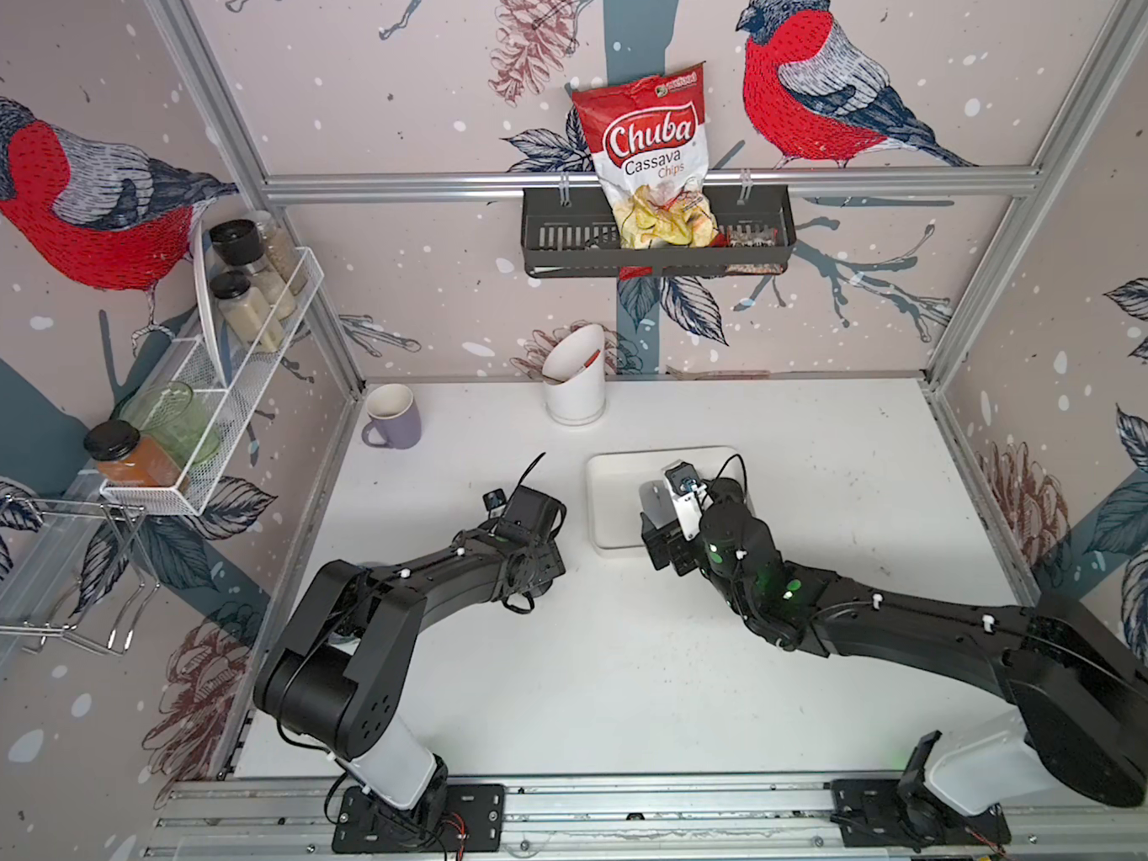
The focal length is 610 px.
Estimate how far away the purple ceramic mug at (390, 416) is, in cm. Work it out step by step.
Opposite edges: (390, 383), (390, 448)
Real size ≈ 11.5 cm
Size in the image = 448 − 383 = 65 px
Depth = focal length × real size ÷ size in the image = 610 × 11.5 ÷ 65 = 107.9 cm
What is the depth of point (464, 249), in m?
1.069
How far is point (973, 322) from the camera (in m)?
1.148
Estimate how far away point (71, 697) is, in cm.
64.5
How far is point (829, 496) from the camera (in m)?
1.051
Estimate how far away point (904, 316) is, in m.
1.198
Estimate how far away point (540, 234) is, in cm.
95.1
